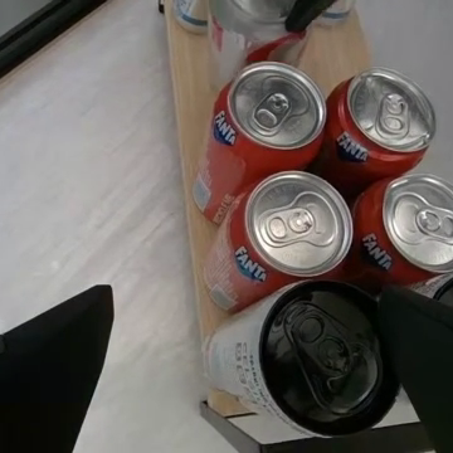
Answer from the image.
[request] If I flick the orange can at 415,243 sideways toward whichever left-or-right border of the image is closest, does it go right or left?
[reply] right
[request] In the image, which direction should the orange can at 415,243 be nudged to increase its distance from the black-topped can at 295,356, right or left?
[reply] right
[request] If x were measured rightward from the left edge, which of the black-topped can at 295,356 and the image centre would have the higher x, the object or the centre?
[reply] the object
